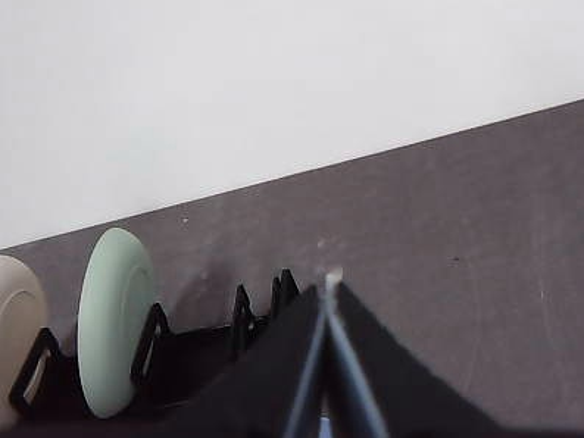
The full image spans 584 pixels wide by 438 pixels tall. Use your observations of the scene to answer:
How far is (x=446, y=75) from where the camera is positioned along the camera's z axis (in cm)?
92.7

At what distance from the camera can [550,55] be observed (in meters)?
0.902

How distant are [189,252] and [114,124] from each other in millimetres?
224

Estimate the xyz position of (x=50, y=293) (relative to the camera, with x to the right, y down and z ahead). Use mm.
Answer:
(-342, 104, 980)

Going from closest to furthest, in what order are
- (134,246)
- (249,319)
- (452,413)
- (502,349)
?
(452,413) → (502,349) → (134,246) → (249,319)

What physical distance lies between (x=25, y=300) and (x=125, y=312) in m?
0.150

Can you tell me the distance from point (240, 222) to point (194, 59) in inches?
9.51

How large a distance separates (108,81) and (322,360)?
0.902 m

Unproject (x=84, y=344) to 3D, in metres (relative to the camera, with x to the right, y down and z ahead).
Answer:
(-0.190, 0.115, 0.633)

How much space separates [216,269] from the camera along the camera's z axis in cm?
90.5

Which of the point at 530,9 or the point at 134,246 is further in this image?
the point at 530,9

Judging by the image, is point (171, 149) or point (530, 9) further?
point (171, 149)

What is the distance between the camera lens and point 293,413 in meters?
0.087

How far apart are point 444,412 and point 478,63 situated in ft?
2.953

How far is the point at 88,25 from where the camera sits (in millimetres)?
896

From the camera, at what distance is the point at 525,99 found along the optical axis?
94.5 cm

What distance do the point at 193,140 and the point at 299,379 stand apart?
36.72 inches

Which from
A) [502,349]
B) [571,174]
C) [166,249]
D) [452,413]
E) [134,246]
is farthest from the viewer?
[166,249]

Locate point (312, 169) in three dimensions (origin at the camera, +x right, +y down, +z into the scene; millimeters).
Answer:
(32, -77, 1026)

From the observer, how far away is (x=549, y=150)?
2.912 ft

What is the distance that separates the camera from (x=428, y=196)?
88.9 cm

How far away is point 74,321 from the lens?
0.912 metres

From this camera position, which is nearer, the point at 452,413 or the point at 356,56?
the point at 452,413
